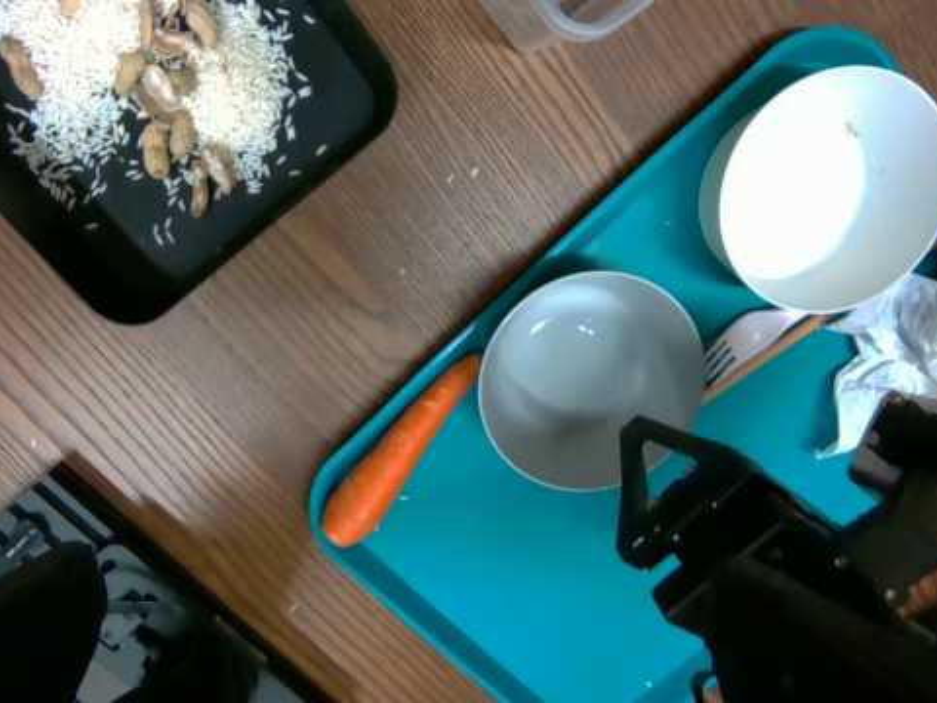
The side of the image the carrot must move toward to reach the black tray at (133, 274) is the left.
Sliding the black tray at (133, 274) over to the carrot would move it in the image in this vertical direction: down.
